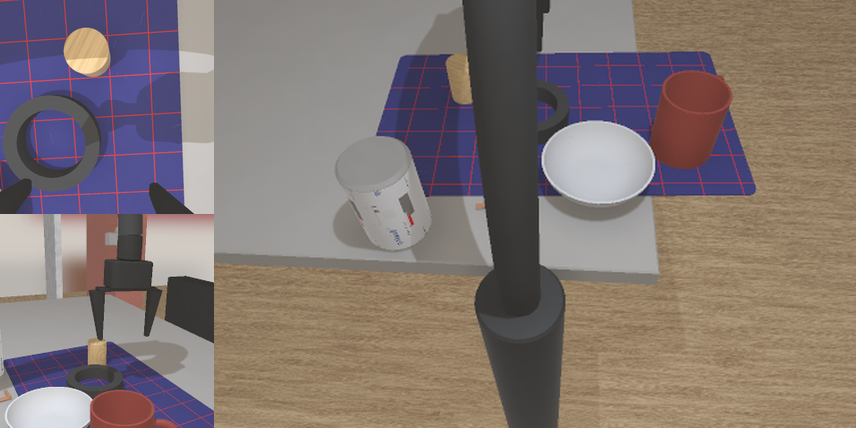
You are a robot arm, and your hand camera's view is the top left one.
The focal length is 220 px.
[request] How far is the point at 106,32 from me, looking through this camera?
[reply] 10 inches.
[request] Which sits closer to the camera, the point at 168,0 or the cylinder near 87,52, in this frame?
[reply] The cylinder near 87,52.
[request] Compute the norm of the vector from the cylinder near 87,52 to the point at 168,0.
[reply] 5 inches.
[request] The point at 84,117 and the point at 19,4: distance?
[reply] 6 inches.
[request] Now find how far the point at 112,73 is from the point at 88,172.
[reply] 5 inches.
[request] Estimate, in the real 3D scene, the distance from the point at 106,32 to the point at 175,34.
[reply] 3 inches.
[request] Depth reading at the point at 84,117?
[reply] 9 inches.
